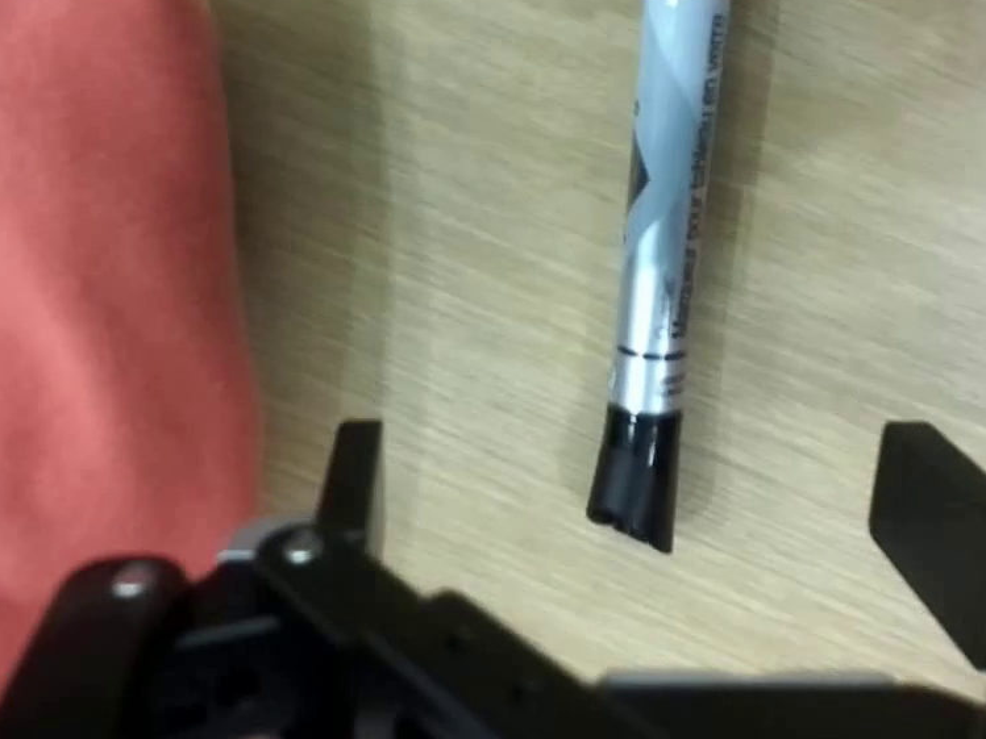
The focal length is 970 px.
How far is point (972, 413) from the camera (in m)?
0.213
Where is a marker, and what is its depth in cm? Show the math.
Location: (664, 207)
Edges: (627, 228), (696, 235)
Span in the image = √((696 − 627)² + (235 − 228)²) = 69 px
Physical span ≈ 1.4 cm
Distance = focal length × physical span ÷ span in the image = 970 × 1.4 ÷ 69 = 19.7 cm
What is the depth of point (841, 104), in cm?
19.3
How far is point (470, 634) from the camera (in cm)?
9.4
